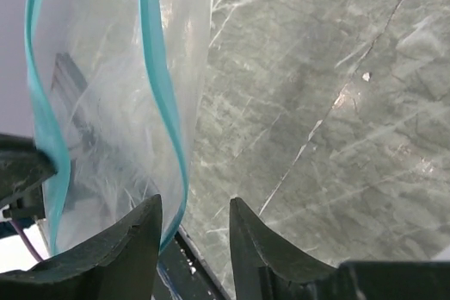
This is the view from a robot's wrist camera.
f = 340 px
the bag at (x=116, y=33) ahead of fingertips along the tool axis:
13.9 inches
the bag side relative to gripper (left/right):
left
